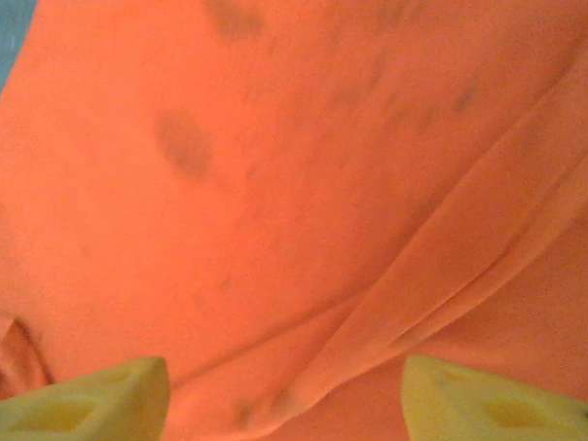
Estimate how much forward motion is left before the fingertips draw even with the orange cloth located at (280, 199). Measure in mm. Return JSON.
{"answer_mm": 82}

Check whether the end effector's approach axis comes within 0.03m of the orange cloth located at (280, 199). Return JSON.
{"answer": true}

